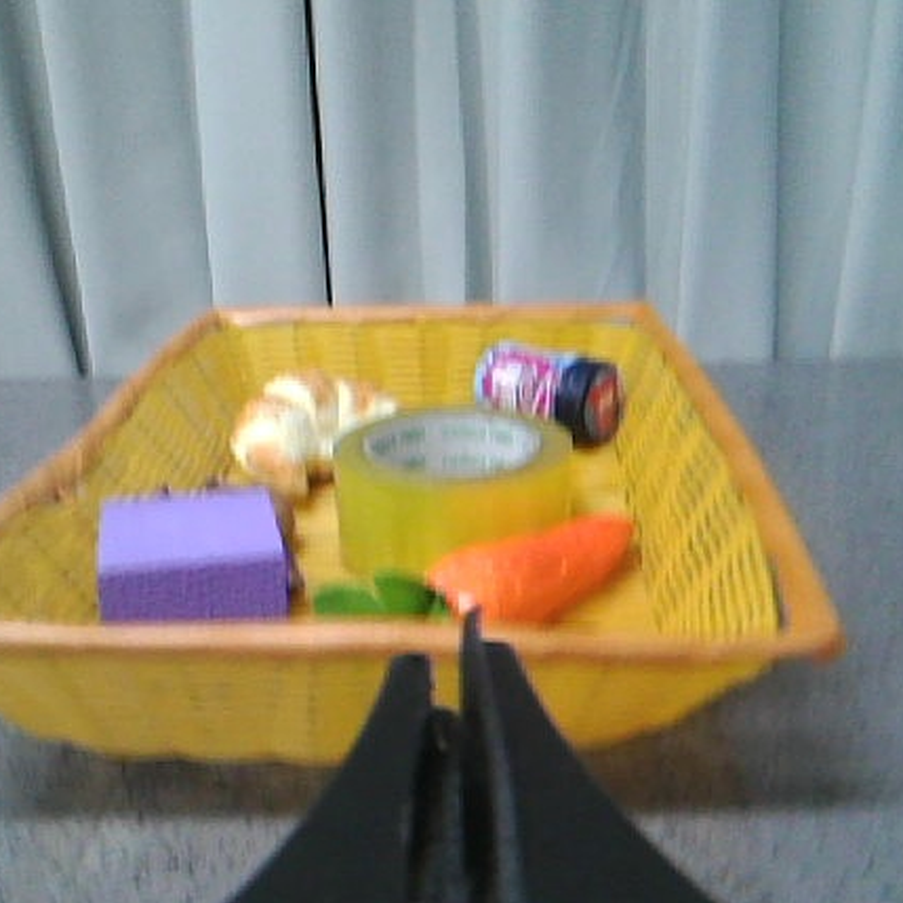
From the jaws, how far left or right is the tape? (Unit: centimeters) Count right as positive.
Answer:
-0.8
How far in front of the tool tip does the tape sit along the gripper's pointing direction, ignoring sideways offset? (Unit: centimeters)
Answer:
30.3
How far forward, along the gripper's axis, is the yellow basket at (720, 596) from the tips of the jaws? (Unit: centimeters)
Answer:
22.4
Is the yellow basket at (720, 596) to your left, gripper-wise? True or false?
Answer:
false
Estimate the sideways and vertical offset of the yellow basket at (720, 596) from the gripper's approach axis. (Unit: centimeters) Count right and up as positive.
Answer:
[9.5, -10.6]
